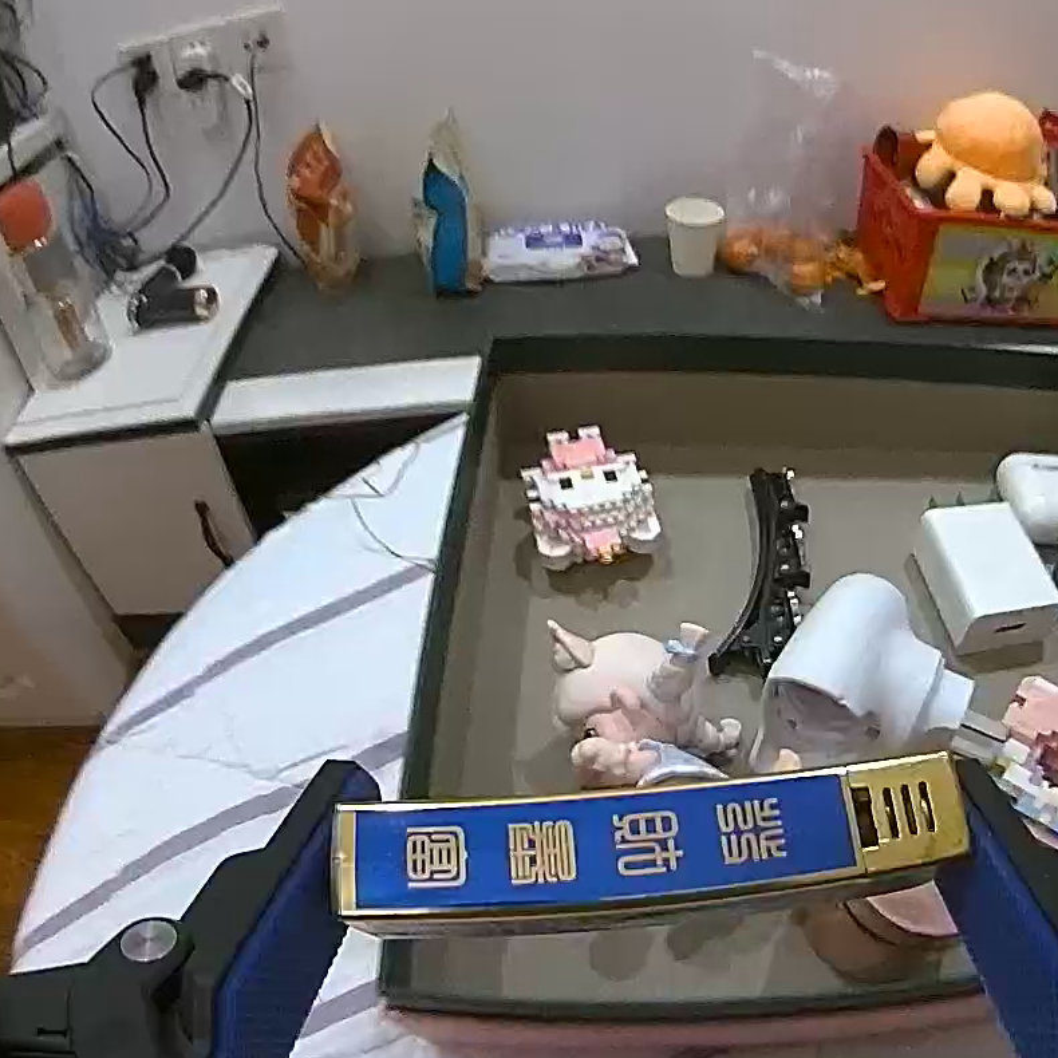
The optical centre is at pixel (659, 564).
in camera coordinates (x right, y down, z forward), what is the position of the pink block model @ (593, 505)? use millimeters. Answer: (-18, -15, 280)
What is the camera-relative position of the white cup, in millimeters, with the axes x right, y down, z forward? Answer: (67, -418, 993)
